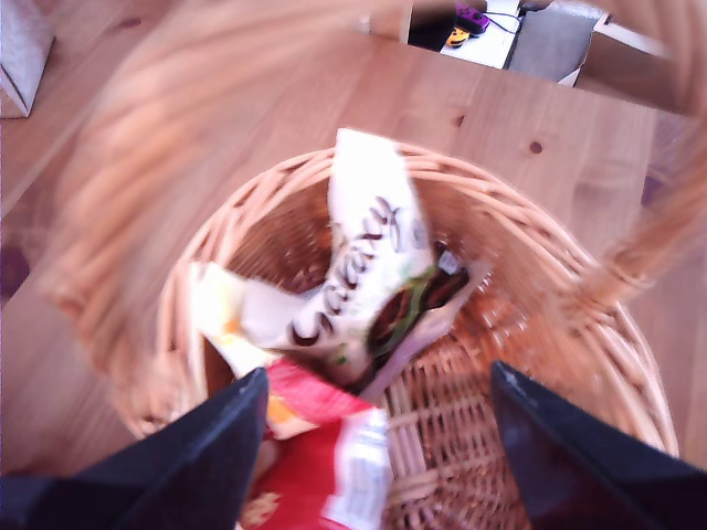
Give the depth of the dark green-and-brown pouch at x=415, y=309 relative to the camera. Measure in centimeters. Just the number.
24.0
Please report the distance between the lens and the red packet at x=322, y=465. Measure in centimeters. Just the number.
18.1
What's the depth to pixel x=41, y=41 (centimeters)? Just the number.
41.9
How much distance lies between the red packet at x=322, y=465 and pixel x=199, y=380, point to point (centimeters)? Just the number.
5.4
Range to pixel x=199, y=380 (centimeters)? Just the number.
18.3
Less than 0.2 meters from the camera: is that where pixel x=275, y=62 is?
No
